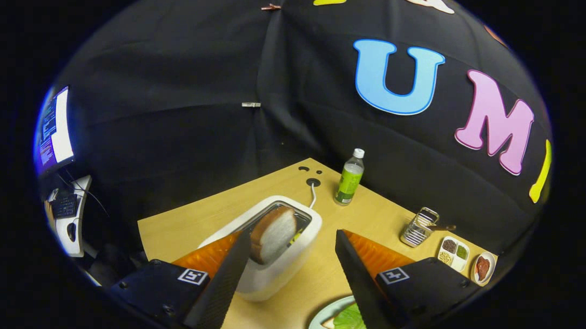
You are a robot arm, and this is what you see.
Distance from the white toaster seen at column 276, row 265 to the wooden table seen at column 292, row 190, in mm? 437 millimetres
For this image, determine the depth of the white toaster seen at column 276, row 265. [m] 0.199 metres
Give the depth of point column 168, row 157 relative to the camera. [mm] 641 millimetres
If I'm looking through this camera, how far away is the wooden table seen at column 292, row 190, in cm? 63.3 centimetres
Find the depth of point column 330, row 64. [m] 0.635 metres
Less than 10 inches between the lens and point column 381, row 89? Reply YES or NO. NO
